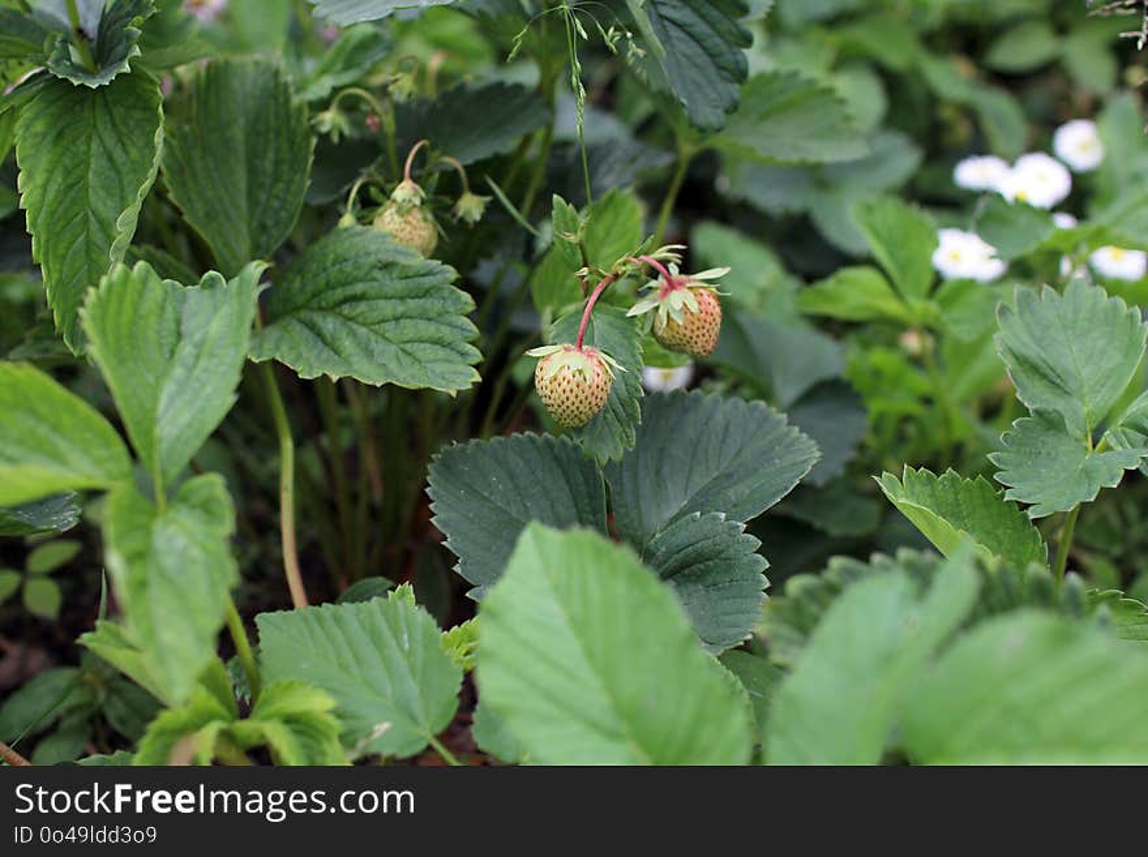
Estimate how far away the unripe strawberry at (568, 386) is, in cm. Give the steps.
Endpoints: (535, 369), (621, 369)
True size ~ 2.2 cm
Size in the image = 621 - 535 = 86 px
Focal length ~ 2820 px
Depth = focal length * true size / size in the image = 2820 * 2.2 / 86 = 72.1 cm
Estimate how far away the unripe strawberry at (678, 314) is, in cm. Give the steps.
Endpoints: (628, 311), (722, 323)
True size ~ 2.4 cm
Size in the image = sqrt((722 - 628)**2 + (323 - 311)**2) = 95 px
Depth = focal length * true size / size in the image = 2820 * 2.4 / 95 = 71.2 cm
